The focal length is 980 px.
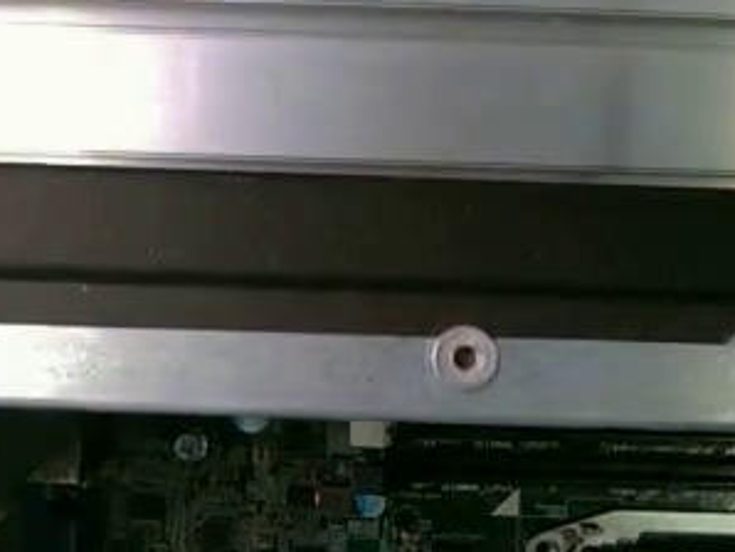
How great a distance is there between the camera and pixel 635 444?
22.4 cm

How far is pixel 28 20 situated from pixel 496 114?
11.7 centimetres

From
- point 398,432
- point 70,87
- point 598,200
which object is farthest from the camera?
point 70,87

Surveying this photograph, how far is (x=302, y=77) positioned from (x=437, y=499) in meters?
0.106

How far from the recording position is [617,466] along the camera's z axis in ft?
0.731

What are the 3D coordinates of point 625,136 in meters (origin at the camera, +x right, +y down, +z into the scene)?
(0.064, -0.035, 0.239)

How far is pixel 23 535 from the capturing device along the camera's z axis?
0.707 feet

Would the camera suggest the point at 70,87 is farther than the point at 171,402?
Yes

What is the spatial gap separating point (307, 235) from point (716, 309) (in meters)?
0.032

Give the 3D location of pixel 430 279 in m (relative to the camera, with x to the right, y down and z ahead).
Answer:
(0.005, 0.000, 0.074)

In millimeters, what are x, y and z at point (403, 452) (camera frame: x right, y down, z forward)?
(8, 40, 222)

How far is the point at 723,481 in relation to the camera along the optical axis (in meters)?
0.223

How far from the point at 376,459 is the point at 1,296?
15.2cm

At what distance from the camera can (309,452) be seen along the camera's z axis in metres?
0.226

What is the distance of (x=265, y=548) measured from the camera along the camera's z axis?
22.7 centimetres

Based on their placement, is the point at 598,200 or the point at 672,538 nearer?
the point at 598,200

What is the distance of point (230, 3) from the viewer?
23.9 cm

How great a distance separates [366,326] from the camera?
75 millimetres

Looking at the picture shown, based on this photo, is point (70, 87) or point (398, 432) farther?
point (70, 87)

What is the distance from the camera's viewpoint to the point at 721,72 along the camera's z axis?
238 mm

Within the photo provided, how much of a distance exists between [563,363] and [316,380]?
0.019m

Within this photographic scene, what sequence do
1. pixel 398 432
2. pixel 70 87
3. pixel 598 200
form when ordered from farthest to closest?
pixel 70 87 > pixel 398 432 > pixel 598 200
